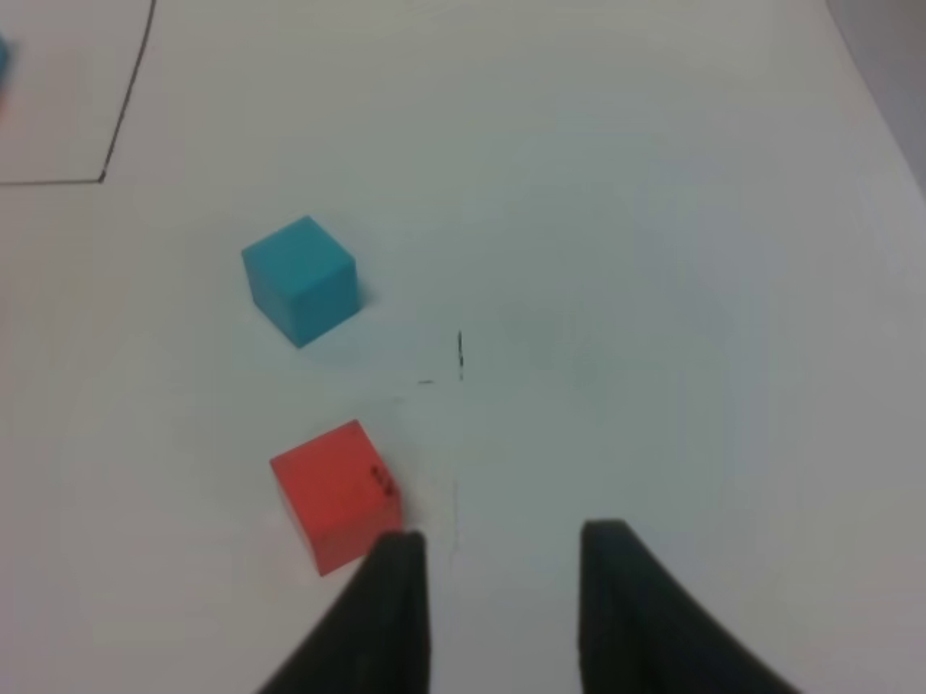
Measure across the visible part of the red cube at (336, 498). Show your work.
Physical size ≈ 4.1 cm
Endpoints: (295, 518), (389, 474)
Size in pixels = √((389 - 295)² + (518 - 474)²) = 104 px
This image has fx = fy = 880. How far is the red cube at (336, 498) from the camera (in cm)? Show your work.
Distance = focal length · physical size / size in pixels = 880 · 4.1 / 104 = 34.7 cm
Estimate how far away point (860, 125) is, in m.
0.576
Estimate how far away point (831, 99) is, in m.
0.592
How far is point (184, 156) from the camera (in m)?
0.526
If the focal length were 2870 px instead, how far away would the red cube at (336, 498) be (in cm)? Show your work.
Distance = focal length · physical size / size in pixels = 2870 · 4.1 / 104 = 113.1 cm
